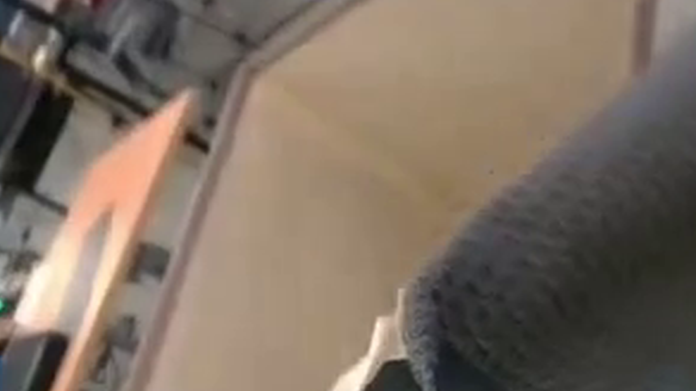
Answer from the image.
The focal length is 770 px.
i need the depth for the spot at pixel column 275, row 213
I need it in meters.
0.458 m

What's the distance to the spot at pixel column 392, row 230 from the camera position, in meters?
0.504 m

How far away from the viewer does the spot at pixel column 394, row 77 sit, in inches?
17.2 in

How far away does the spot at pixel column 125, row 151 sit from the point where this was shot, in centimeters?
199.2 cm

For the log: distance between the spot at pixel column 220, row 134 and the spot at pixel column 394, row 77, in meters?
0.107 m

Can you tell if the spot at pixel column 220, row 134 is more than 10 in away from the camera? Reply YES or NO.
YES

